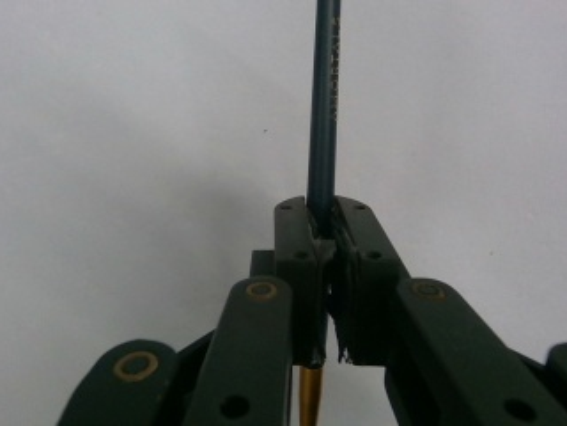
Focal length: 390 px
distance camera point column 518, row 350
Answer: 17.1 cm
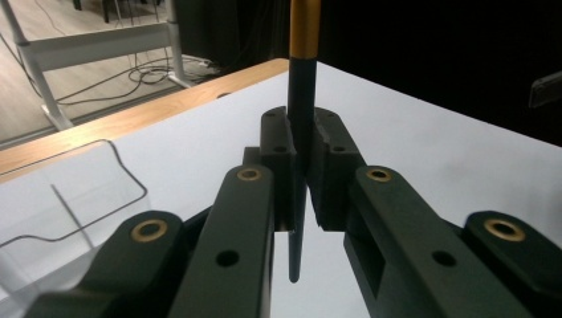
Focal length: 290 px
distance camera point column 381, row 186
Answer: 7.4 cm
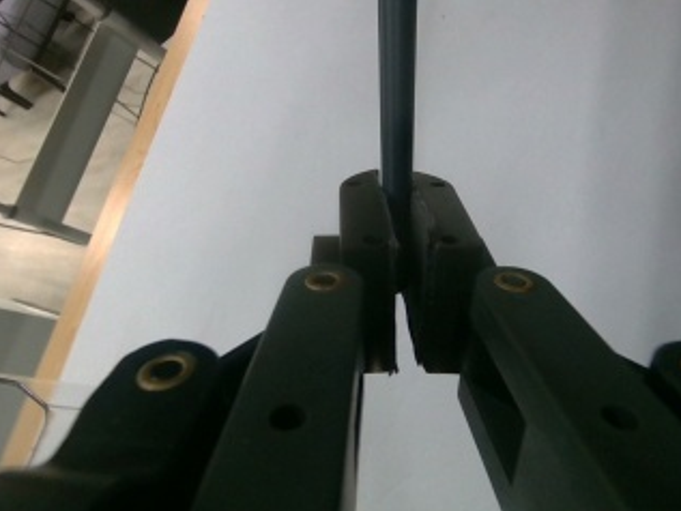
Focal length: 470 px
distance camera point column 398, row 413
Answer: 18.8 cm
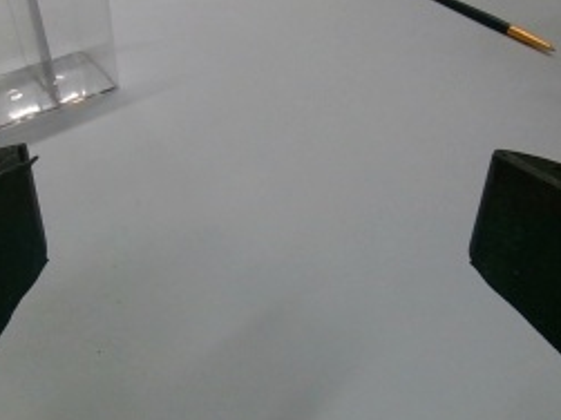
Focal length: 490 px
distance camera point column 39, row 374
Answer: 17.9 cm
